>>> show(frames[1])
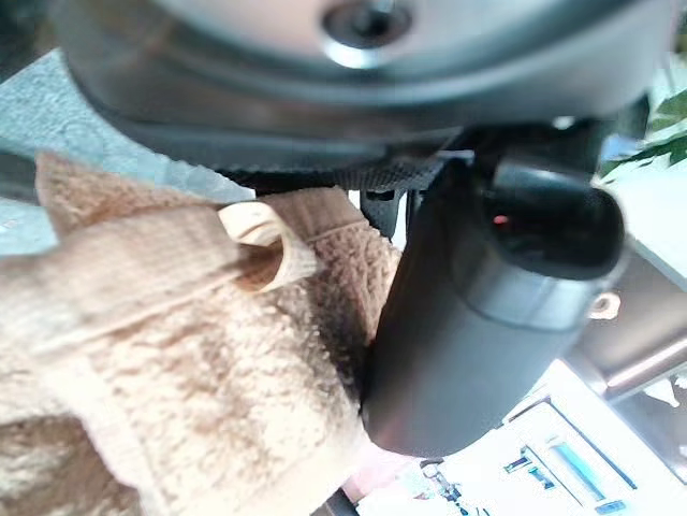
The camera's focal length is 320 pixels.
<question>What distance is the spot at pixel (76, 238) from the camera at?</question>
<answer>Maybe 2.8 inches.</answer>
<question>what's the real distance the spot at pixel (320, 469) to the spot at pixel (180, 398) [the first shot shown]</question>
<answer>~1.5 inches</answer>
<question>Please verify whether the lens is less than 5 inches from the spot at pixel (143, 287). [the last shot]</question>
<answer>Yes.</answer>
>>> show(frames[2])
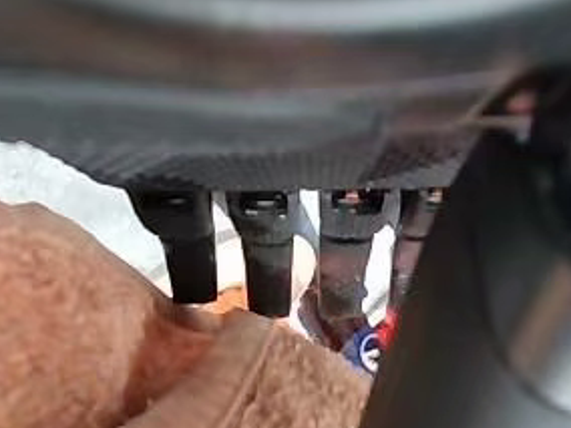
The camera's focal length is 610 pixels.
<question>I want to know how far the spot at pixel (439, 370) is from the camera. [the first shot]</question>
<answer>The spot at pixel (439, 370) sits about 2.7 inches away.</answer>
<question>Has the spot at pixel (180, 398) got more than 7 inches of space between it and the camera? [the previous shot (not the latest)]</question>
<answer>No.</answer>
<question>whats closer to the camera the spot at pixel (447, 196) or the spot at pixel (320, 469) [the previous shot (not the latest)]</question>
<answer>Closer: the spot at pixel (447, 196)</answer>
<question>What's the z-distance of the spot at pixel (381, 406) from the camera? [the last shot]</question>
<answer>Maybe 2.6 inches.</answer>
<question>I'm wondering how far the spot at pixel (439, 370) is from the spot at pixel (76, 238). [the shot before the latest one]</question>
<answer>The distance is about 3.3 inches.</answer>
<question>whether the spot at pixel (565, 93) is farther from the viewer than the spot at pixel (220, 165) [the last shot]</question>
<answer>No.</answer>
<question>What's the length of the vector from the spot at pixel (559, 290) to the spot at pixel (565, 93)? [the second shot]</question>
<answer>About 0.7 inches apart.</answer>
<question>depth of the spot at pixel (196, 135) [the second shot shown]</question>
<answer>Around 2.7 inches.</answer>
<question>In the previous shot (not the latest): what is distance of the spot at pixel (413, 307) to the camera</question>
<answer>Roughly 2.8 inches.</answer>
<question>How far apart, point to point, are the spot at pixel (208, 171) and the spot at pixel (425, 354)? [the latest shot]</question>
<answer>I'd say 1.8 inches.</answer>
